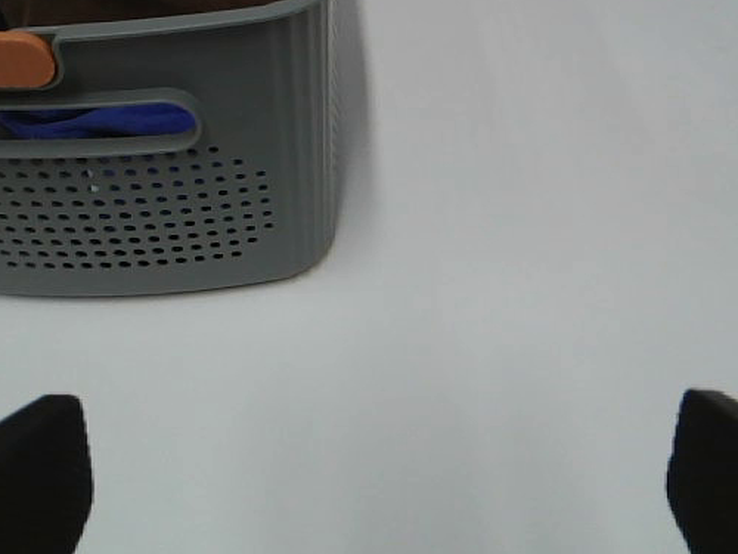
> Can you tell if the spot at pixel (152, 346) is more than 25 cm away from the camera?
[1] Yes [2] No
[1] Yes
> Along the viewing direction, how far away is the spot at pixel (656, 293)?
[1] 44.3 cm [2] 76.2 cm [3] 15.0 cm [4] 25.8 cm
[1] 44.3 cm
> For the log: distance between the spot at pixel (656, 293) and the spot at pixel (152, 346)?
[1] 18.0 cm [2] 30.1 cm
[2] 30.1 cm
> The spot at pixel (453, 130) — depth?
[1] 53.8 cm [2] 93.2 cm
[1] 53.8 cm
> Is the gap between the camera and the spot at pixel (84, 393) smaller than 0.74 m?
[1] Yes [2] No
[1] Yes
